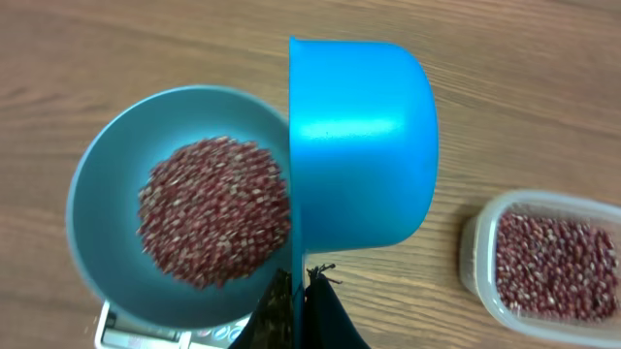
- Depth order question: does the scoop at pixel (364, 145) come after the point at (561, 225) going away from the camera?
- No
